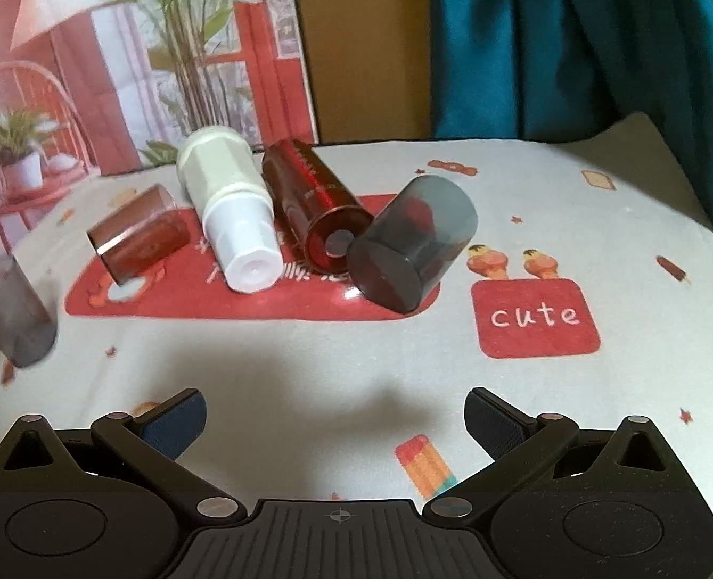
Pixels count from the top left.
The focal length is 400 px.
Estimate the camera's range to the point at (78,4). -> around 0.467 m
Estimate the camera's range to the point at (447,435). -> around 0.217 m
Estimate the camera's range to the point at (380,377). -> around 0.252 m
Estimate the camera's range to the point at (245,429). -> around 0.231 m
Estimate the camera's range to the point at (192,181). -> around 0.362 m
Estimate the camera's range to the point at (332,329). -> around 0.286 m
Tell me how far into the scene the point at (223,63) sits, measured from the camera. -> around 0.629 m
